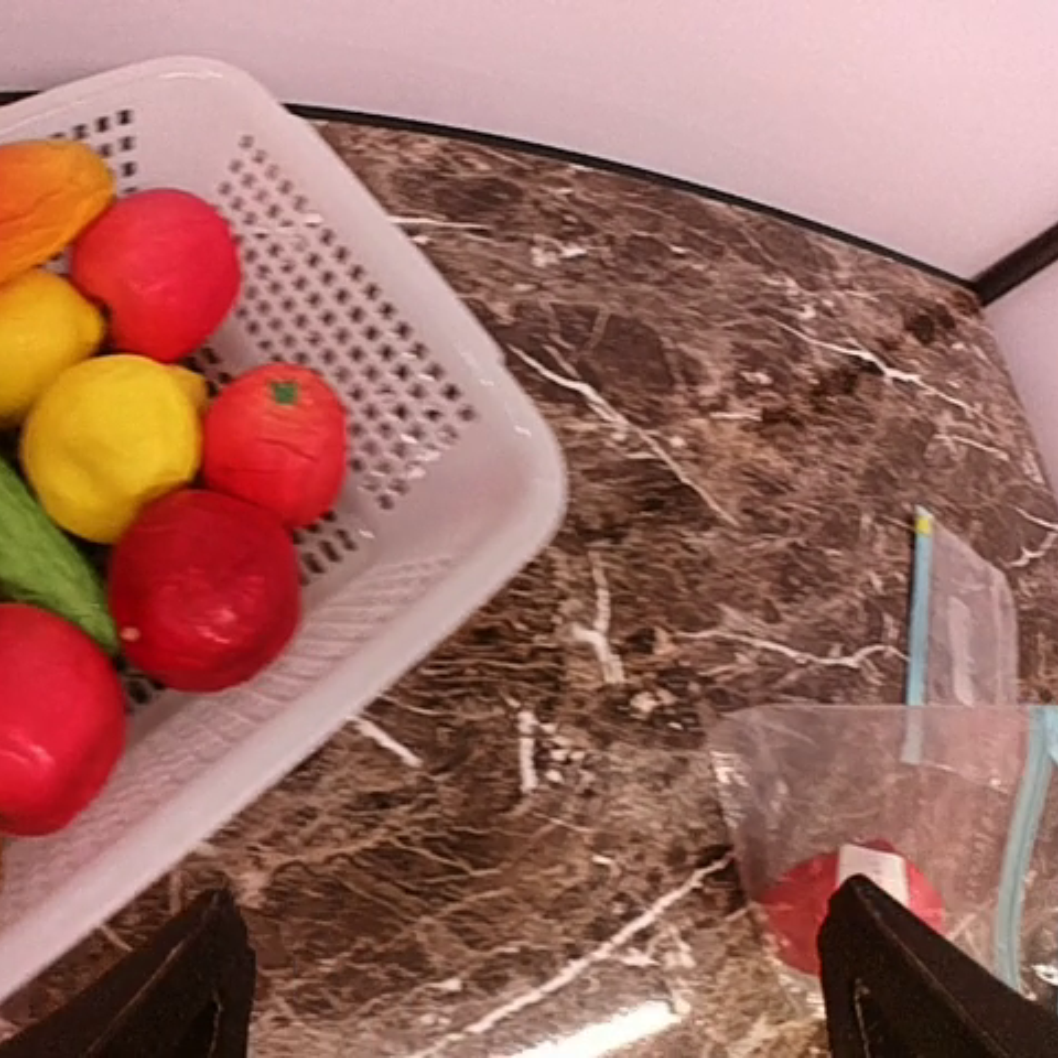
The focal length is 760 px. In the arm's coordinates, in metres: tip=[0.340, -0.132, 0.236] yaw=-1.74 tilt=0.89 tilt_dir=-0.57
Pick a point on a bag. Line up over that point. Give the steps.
Bag: pixel (1012, 836)
Spot straight below the gripper: (298, 851)
Offset right in the image ~ 0.212 m
Offset up in the image ~ -0.006 m
Image right, in the arm's axes = (cos(yaw), sin(yaw)) = (cos(-1.74), sin(-1.74)) = (-0.168, -0.986)
Image up, in the arm's axes = (-sin(yaw), cos(yaw)) = (0.986, -0.168)
Move = offset right * image right + offset up * image up = 0.212 * (-0.168, -0.986) + (-0.006) * (0.986, -0.168) = (-0.042, -0.208) m
Goal = tip + move = (0.340, -0.132) + (-0.042, -0.208) = (0.298, -0.340) m
Distance to move = sqrt((-0.042)**2 + (-0.208)**2) = 0.212 m
Lined up before moving (within 0.02 m)? 0.212 >= 0.02, so no
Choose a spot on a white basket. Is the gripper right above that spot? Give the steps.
White basket: pixel (455, 494)
Spot straight below the gripper: (298, 851)
Offset right in the image ~ 0.042 m
Offset up in the image ~ 0.138 m
Image right, in the arm's axes = (cos(yaw), sin(yaw)) = (cos(-1.74), sin(-1.74)) = (-0.168, -0.986)
Image up, in the arm's axes = (-sin(yaw), cos(yaw)) = (0.986, -0.168)
Move = offset right * image right + offset up * image up = 0.042 * (-0.168, -0.986) + 0.138 * (0.986, -0.168) = (0.129, -0.065) m
Goal = tip + move = (0.340, -0.132) + (0.129, -0.065) = (0.469, -0.197) m
Distance to move = sqrt(0.129**2 + (-0.065)**2) = 0.144 m
Lined up (within 0.02 m)? 0.144 >= 0.02, so no
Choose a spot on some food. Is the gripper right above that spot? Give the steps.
Food: pixel (7, 208)
Spot straight below the gripper: (298, 851)
Offset right in the image ~ -0.146 m
Offset up in the image ~ 0.200 m
Image right, in the arm's axes = (cos(yaw), sin(yaw)) = (cos(-1.74), sin(-1.74)) = (-0.168, -0.986)
Image up, in the arm's axes = (-sin(yaw), cos(yaw)) = (0.986, -0.168)
Move = offset right * image right + offset up * image up = -0.146 * (-0.168, -0.986) + 0.200 * (0.986, -0.168) = (0.222, 0.110) m
Goal = tip + move = (0.340, -0.132) + (0.222, 0.110) = (0.562, -0.022) m
Distance to move = sqrt(0.222**2 + 0.110**2) = 0.248 m
Lined up (within 0.02 m)? 0.248 >= 0.02, so no
